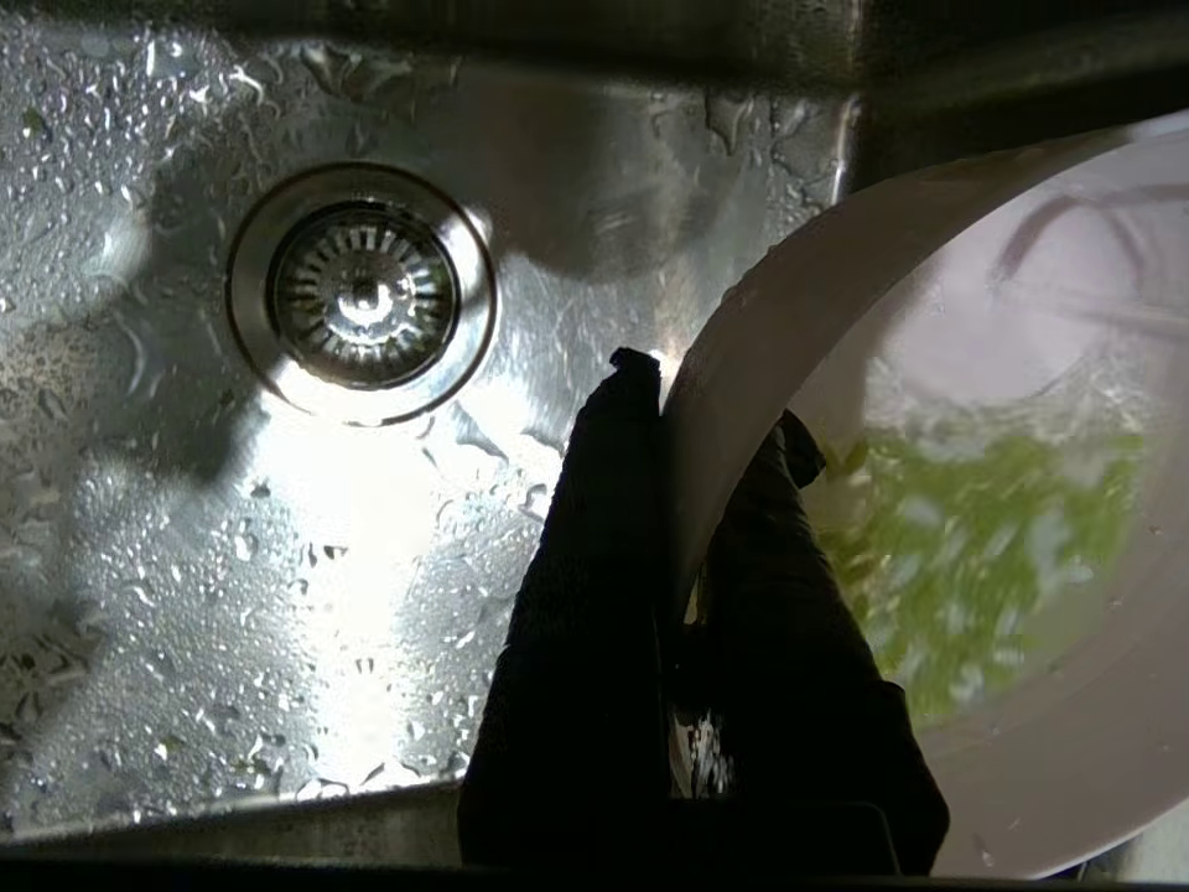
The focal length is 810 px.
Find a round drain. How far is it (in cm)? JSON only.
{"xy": [359, 283], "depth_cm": 37.9}
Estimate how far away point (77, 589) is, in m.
0.383
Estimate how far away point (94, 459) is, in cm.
36.8
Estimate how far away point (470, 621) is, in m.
0.443
